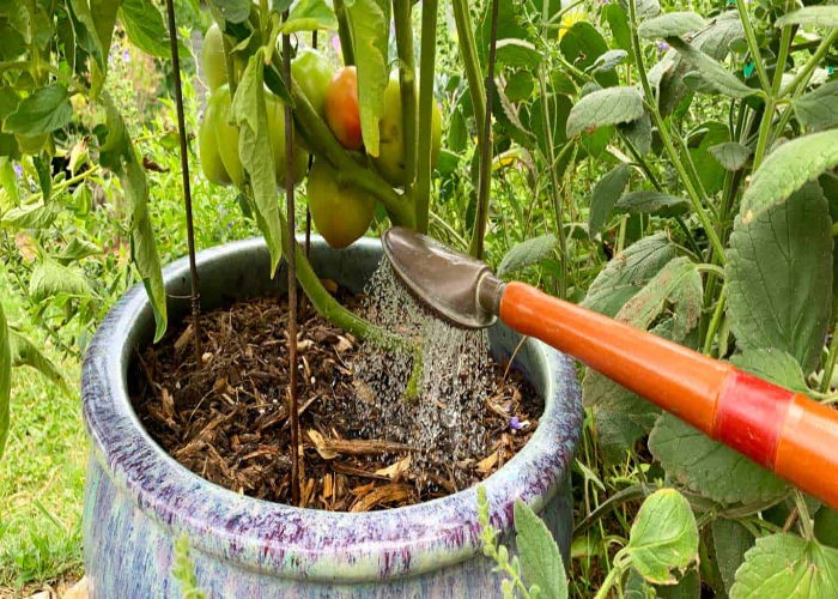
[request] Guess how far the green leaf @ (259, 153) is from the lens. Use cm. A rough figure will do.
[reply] Around 78 cm.
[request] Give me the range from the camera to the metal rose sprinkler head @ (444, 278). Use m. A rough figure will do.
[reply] Around 0.98 m.
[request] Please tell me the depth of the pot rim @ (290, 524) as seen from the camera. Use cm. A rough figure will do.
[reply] Around 83 cm.
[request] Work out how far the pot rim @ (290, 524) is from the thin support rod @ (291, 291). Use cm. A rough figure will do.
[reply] Around 18 cm.
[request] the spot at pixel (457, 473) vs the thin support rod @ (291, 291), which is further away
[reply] The spot at pixel (457, 473).
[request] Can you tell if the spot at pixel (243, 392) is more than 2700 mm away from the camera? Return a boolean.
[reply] False
